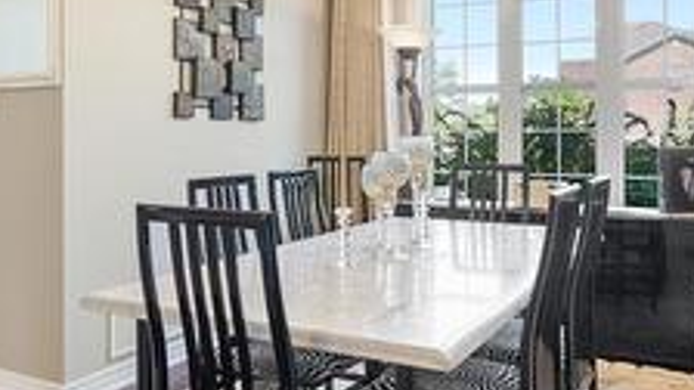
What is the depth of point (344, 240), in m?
2.573
